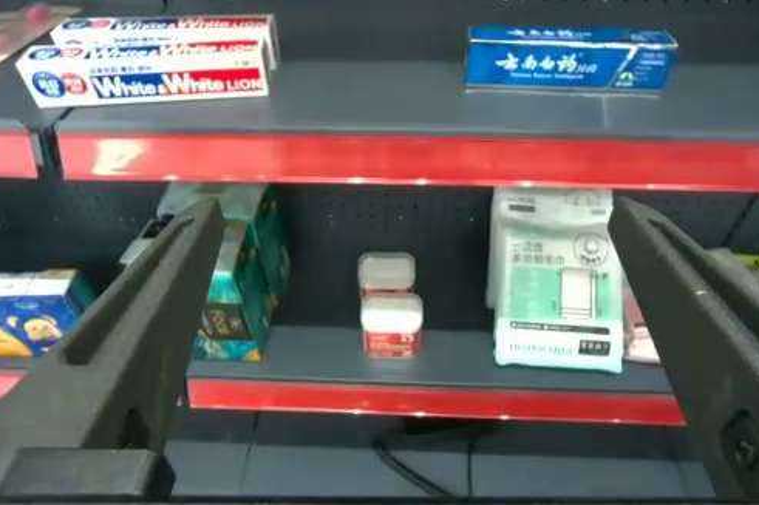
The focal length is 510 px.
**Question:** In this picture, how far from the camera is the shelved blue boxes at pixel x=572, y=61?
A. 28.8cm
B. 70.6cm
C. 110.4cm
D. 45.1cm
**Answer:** D. 45.1cm

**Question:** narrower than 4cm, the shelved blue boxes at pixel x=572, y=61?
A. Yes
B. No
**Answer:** B. No

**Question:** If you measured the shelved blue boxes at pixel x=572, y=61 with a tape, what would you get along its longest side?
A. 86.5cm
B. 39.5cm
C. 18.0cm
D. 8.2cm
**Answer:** C. 18.0cm

